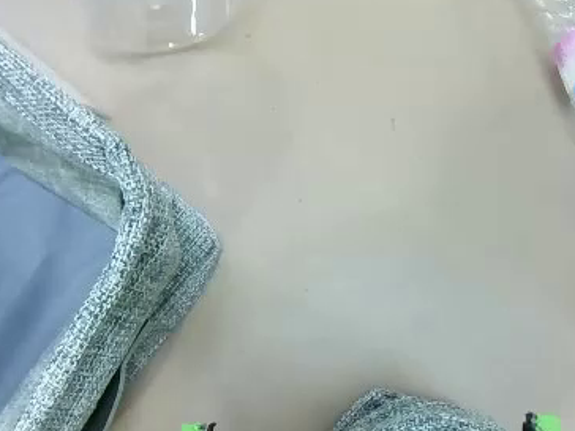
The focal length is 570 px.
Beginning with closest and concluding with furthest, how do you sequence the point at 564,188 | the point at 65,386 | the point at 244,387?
the point at 65,386 < the point at 244,387 < the point at 564,188

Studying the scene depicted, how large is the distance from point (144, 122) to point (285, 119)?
72mm

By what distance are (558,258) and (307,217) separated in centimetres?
13.3

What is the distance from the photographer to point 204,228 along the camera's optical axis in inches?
10.53

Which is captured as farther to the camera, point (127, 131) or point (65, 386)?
point (127, 131)

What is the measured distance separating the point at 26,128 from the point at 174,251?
0.229 feet

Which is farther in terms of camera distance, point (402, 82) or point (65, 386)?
point (402, 82)

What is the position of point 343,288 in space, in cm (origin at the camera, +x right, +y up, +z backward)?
(2.6, -3.4, -26.7)

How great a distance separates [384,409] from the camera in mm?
181

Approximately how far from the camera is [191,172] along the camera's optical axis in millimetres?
279

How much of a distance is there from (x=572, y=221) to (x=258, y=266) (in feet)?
0.551

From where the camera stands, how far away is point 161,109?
287 millimetres

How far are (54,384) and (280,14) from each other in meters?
0.226

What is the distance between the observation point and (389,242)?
0.273 metres

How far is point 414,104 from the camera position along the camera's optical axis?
0.956ft

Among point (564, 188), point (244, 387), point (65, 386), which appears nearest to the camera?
point (65, 386)

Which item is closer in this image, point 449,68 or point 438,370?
point 438,370

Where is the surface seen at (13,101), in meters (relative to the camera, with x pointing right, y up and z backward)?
(-0.094, 0.040, -0.177)

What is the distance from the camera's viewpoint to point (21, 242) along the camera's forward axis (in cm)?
26.4

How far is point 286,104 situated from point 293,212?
0.057 meters

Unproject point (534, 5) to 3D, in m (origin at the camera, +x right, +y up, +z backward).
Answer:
(0.145, 0.131, -0.306)

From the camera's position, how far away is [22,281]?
259 mm

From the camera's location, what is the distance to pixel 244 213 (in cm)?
27.5
